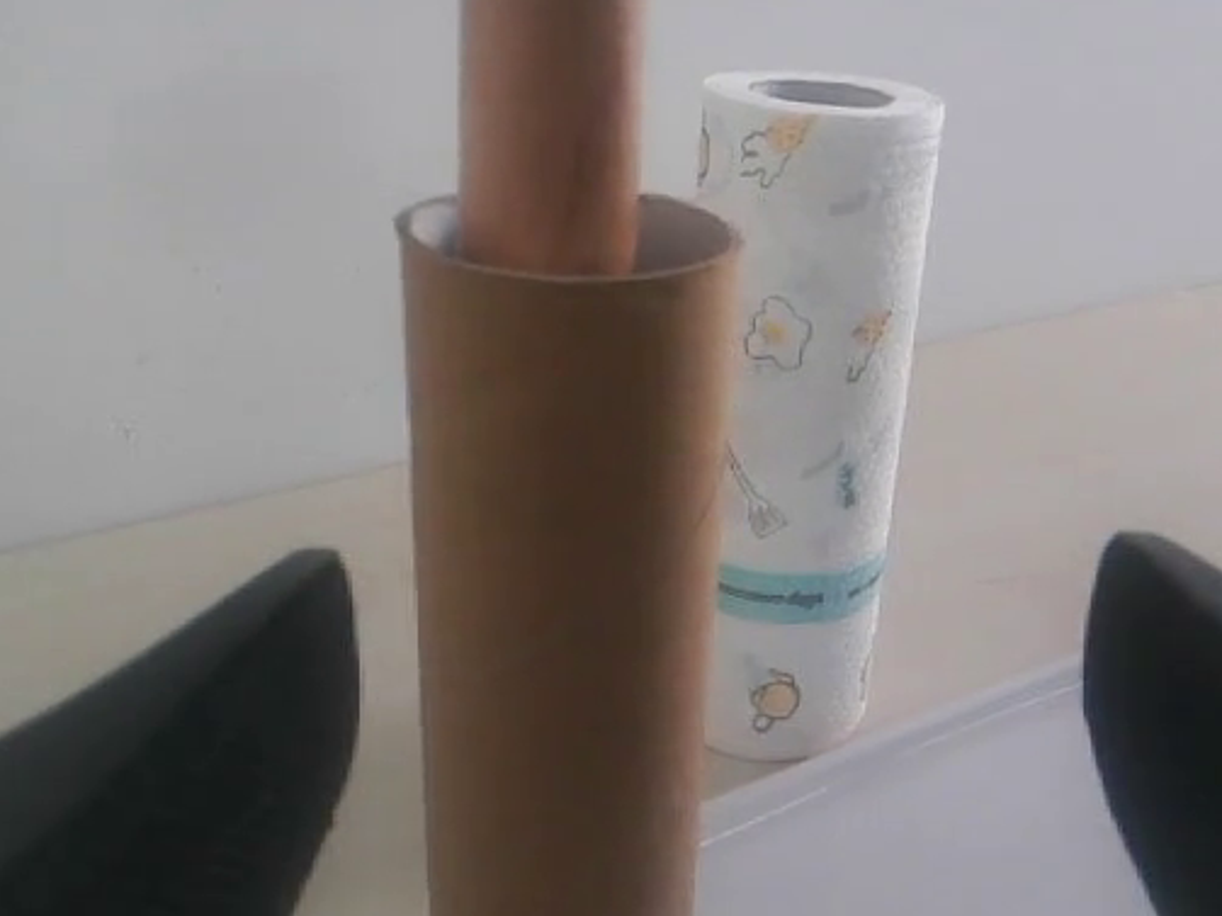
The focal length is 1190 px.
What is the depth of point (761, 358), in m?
0.394
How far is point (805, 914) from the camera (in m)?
0.384
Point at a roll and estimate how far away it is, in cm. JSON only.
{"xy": [827, 392], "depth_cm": 39.5}
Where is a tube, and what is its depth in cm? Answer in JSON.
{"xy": [572, 611], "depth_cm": 16.8}
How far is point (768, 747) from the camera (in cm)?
44.5
